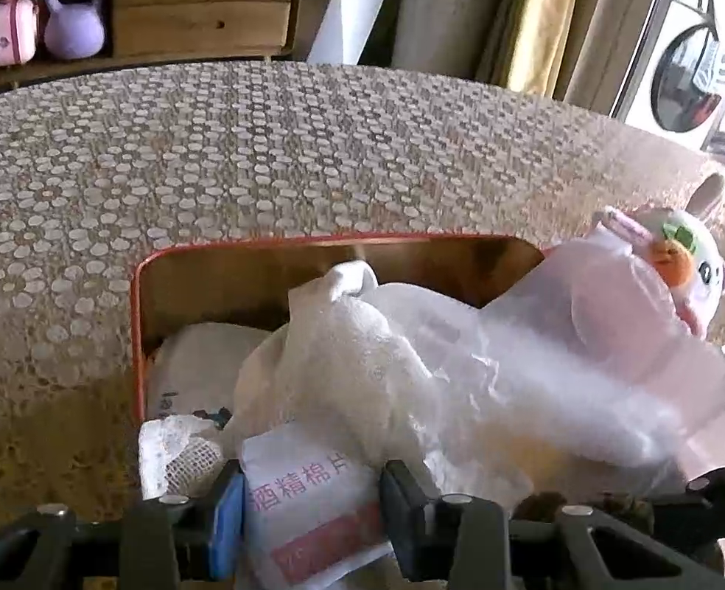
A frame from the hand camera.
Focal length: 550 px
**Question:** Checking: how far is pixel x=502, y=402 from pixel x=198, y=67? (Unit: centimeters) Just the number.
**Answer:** 49.1

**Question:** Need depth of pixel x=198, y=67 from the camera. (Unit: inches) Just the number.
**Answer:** 20.2

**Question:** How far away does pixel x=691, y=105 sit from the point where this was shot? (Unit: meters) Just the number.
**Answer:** 1.849

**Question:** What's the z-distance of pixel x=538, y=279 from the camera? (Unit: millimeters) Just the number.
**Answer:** 155

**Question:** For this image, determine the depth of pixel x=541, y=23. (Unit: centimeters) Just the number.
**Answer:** 145.9

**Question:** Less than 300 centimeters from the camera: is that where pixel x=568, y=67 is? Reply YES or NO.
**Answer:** YES

